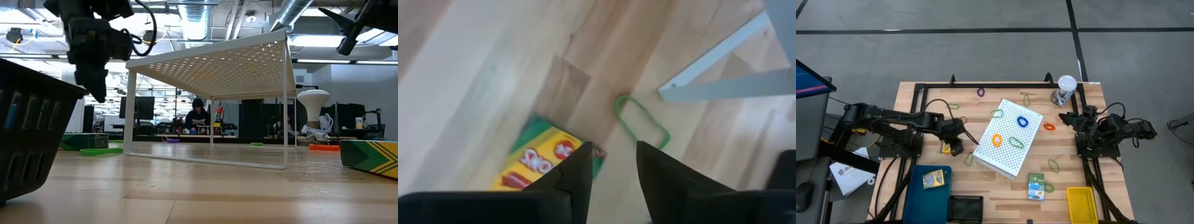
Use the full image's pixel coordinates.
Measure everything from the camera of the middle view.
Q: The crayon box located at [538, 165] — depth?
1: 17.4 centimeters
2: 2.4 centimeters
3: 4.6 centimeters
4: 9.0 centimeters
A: 1: 17.4 centimeters
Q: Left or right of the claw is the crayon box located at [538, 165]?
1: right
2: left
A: 2: left
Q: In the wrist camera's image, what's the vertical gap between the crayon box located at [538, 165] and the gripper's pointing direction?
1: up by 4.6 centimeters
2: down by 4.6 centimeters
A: 2: down by 4.6 centimeters
